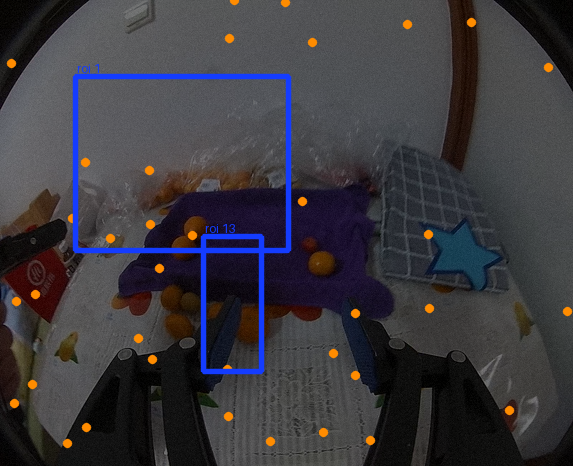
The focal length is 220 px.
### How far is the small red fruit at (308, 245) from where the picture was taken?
31.0 cm

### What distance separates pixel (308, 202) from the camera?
39.4 cm

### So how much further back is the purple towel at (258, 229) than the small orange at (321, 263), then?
9.2 cm

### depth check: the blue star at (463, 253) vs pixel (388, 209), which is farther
pixel (388, 209)

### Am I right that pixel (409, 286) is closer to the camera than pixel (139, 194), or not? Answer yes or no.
yes

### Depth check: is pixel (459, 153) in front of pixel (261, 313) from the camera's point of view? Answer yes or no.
no

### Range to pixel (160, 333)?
23.5 cm

